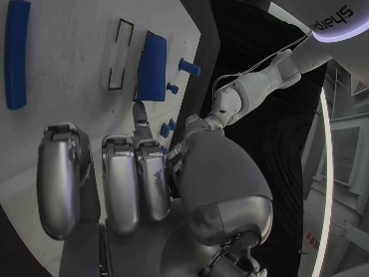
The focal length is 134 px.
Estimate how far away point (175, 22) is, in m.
0.20
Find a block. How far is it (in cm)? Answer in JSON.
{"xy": [150, 66], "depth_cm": 13.7}
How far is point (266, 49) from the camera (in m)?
1.06
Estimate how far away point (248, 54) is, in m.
1.13
